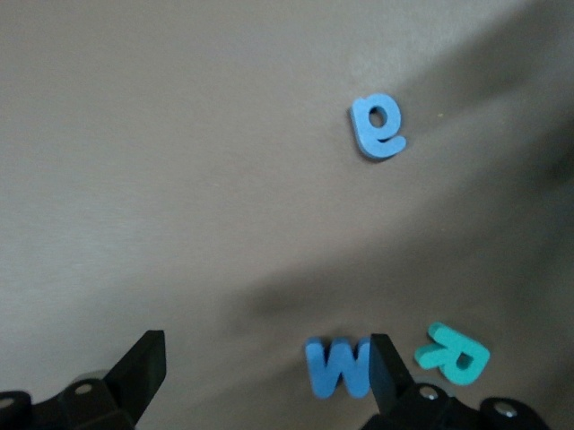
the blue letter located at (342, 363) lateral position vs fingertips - 3.9 cm to the right
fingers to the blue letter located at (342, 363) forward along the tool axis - 2.2 cm
